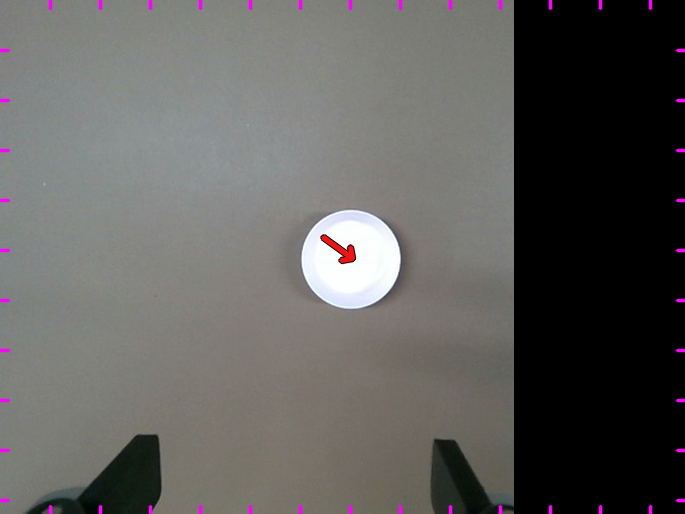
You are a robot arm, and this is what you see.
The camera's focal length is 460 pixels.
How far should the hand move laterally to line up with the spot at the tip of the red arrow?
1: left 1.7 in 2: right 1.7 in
2
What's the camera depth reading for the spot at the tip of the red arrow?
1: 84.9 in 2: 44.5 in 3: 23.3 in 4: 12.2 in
3
